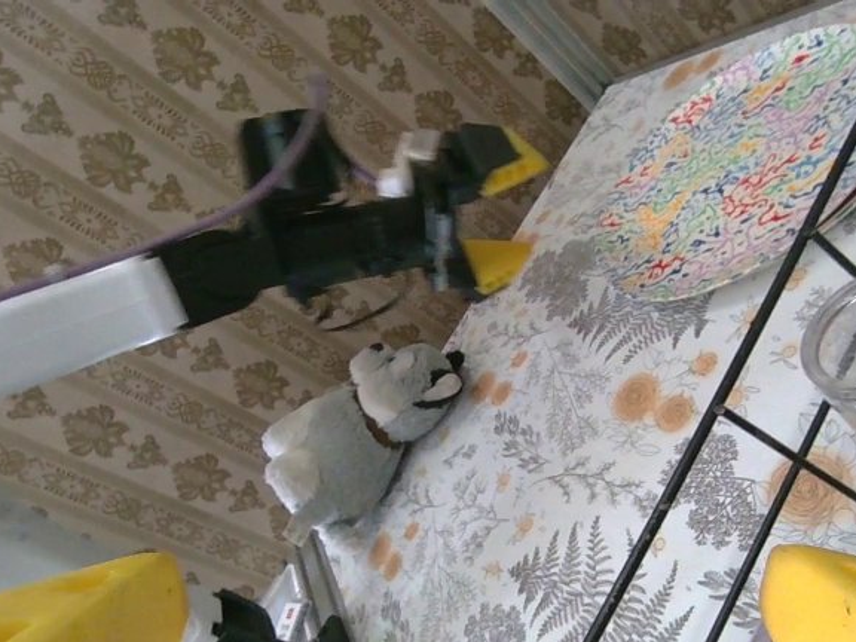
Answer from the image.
<question>Whether the colourful patterned plate @ 711,201 is to the gripper's right.</question>
<answer>yep</answer>
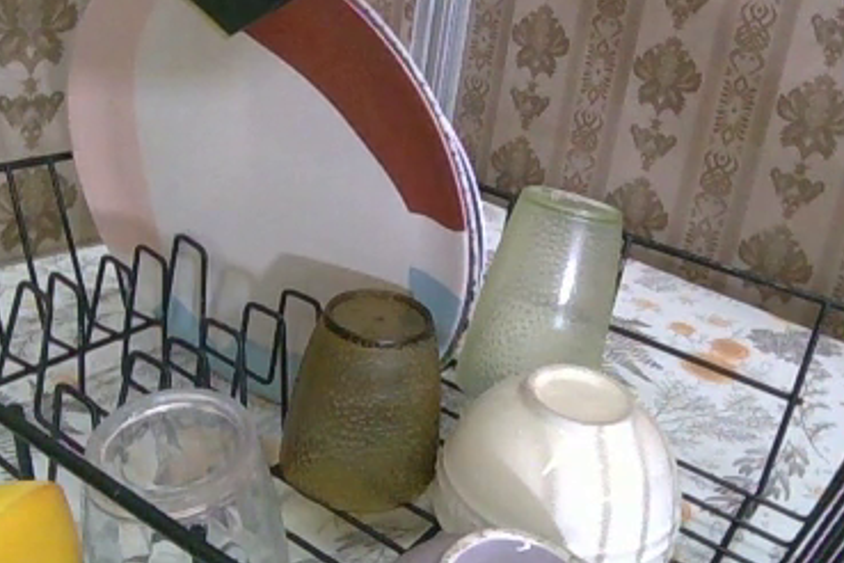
<question>Whether the amber cup is to the gripper's right.</question>
<answer>nope</answer>
